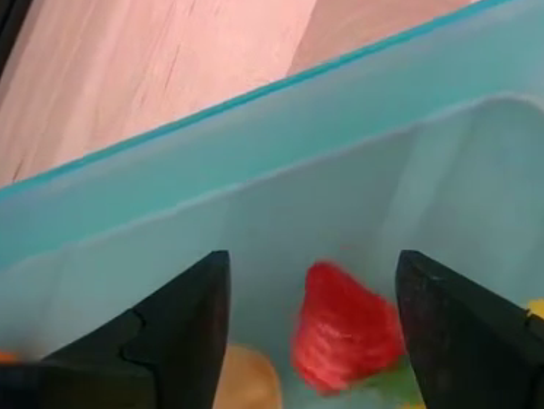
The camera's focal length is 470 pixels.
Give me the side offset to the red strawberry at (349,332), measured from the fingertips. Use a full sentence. The horizontal offset in the image from the tool tip to the red strawberry at (349,332) is 8 mm right.
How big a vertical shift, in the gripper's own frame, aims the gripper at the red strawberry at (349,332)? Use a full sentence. Seen from the wrist camera, the red strawberry at (349,332) sits off the gripper axis vertically, at 17 mm down.
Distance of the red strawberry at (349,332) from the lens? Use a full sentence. The red strawberry at (349,332) sits 115 mm from the camera.
